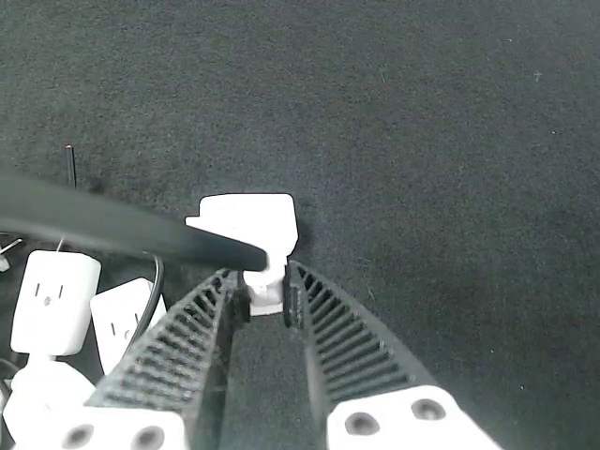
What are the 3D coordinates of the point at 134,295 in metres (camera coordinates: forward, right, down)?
(0.204, -0.076, 0.037)

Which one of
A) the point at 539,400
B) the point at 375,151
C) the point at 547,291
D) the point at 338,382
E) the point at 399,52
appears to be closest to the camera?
the point at 338,382

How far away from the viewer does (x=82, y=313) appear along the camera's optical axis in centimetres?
20.4

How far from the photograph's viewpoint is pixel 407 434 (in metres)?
0.072

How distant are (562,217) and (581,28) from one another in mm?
151

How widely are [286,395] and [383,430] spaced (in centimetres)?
13.6

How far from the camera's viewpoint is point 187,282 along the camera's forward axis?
0.223 meters

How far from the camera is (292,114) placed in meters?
0.268

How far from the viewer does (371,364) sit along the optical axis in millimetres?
91

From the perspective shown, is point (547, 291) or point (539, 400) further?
point (547, 291)

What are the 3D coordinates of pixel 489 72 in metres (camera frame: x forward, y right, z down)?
(0.276, 0.126, -0.094)

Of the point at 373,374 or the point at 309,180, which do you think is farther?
the point at 309,180

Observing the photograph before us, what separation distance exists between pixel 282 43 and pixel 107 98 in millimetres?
123

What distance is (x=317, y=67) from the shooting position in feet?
0.932

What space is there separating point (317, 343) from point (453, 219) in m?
0.160

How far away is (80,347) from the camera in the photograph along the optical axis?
20.8cm

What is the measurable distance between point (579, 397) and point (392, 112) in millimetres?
179

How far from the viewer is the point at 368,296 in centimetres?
21.7

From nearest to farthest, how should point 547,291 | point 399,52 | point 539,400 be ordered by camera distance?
point 539,400 → point 547,291 → point 399,52

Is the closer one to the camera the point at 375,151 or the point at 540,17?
the point at 375,151

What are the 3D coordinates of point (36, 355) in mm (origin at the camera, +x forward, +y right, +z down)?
(197, -119, 63)

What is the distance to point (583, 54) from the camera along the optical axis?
0.279 m

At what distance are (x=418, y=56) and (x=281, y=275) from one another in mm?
217
